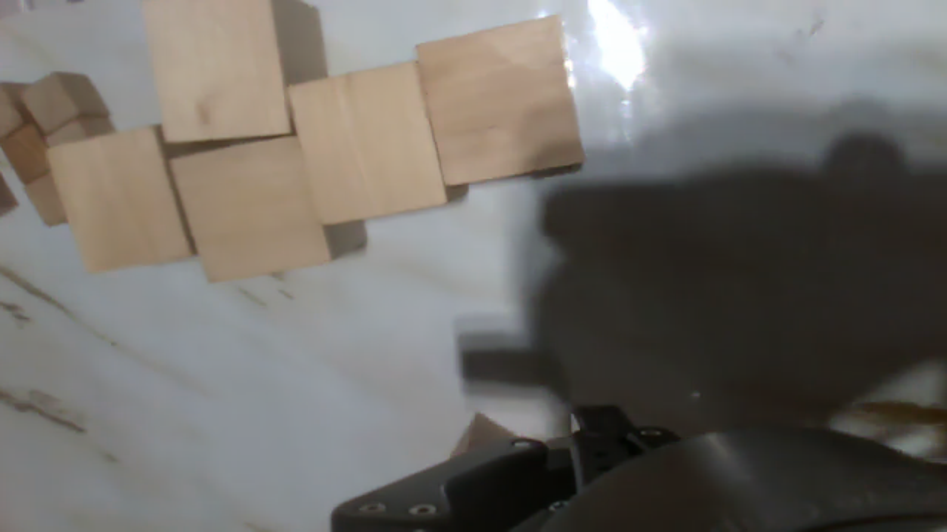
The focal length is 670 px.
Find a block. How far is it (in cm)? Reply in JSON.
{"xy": [500, 105], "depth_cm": 22.7}
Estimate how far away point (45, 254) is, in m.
0.317
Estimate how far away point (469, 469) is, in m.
0.122
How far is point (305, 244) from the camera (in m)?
0.247
